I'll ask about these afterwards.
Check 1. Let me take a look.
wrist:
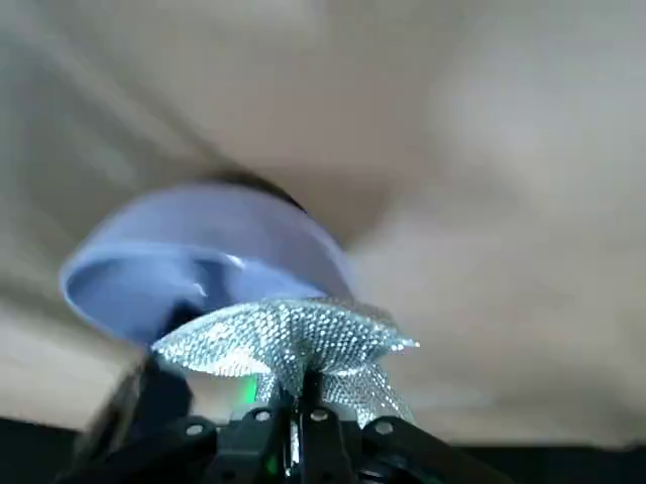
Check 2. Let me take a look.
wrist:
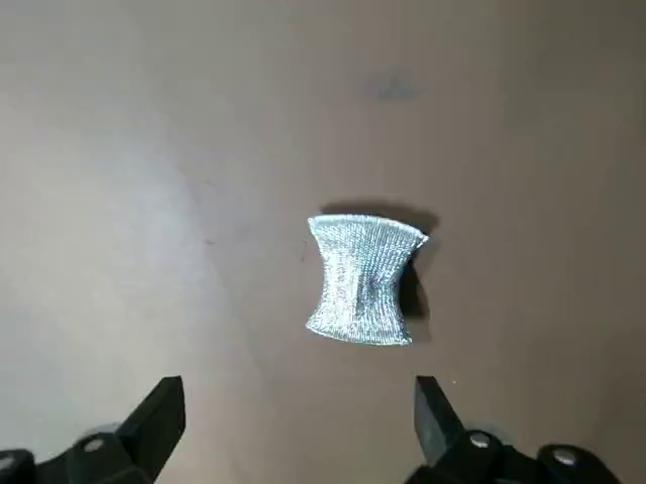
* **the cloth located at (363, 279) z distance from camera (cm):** 33.6
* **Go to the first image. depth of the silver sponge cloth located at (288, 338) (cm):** 13.0
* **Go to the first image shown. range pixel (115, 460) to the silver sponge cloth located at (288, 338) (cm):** 5.7
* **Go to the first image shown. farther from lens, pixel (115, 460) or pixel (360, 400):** pixel (360, 400)
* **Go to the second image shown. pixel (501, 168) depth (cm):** 28.9
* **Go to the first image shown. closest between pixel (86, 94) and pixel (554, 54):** pixel (554, 54)
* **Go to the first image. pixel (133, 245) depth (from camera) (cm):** 14.1
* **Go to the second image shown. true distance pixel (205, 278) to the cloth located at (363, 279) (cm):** 15.0
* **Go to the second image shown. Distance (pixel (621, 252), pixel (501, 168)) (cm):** 12.2
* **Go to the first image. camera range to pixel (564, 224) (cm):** 19.4
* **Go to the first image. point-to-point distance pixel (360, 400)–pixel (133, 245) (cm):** 10.1
